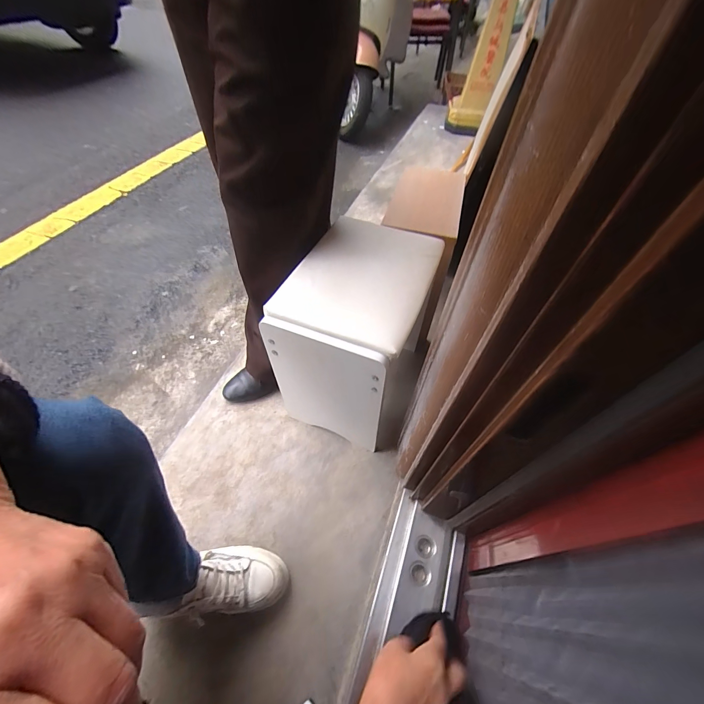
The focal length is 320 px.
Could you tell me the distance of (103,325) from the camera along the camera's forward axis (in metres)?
1.14

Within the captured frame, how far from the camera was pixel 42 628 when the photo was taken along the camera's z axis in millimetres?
115

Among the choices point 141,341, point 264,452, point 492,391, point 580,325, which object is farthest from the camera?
point 141,341

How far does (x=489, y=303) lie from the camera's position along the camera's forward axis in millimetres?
257

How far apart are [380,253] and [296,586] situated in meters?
0.62

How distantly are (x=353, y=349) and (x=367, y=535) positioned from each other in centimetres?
39.3

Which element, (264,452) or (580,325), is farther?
(264,452)

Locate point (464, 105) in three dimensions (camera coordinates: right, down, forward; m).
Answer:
(0.598, -1.305, 1.715)

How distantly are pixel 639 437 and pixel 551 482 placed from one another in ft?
0.36

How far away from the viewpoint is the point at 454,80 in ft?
7.09

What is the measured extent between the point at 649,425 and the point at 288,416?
68.3 centimetres

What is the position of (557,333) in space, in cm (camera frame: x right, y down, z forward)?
(13.5, -1.2, 21.4)

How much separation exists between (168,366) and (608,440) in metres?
1.09

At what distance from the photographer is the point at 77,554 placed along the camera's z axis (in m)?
0.14

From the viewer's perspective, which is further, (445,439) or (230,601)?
(230,601)

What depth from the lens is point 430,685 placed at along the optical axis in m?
0.33

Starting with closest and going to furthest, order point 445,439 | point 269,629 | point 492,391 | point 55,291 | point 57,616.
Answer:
1. point 57,616
2. point 492,391
3. point 445,439
4. point 269,629
5. point 55,291

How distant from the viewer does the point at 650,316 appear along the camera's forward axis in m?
0.17

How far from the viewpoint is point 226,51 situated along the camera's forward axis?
15.57 inches

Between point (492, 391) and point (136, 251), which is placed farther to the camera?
point (136, 251)

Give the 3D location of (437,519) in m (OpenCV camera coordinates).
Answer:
(0.149, 0.292, 0.565)

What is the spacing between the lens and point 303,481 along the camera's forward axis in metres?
0.69

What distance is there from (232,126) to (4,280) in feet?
5.06
